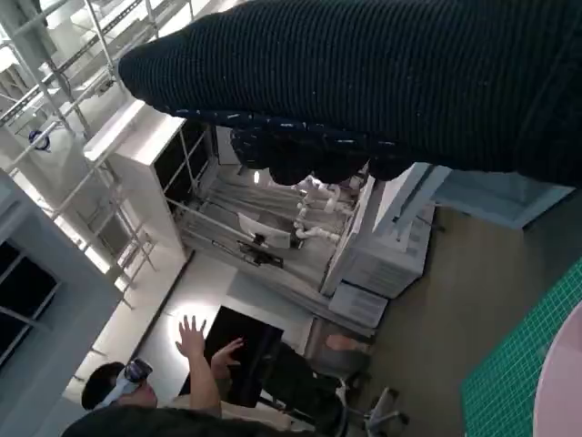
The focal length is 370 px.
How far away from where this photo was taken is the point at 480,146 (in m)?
0.068

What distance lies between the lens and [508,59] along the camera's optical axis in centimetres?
6.1

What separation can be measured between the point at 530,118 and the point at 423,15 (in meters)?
0.027

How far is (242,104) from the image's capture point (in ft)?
0.268

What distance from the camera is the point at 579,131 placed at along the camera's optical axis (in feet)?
0.194

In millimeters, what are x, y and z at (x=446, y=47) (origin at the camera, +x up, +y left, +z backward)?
(30, -28, -65)

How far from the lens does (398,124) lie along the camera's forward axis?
71 mm

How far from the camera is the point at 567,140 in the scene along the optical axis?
0.061 meters

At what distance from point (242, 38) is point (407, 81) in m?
0.036

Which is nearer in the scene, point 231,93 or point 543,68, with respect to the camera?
point 543,68

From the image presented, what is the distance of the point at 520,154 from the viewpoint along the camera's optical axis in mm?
65

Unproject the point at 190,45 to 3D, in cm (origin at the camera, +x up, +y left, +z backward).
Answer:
(3.9, 2.2, -8.2)

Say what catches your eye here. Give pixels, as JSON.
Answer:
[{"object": "person", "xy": [195, 383]}]

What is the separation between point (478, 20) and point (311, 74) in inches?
1.20

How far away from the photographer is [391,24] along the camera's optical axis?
68 millimetres

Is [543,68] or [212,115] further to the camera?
[212,115]
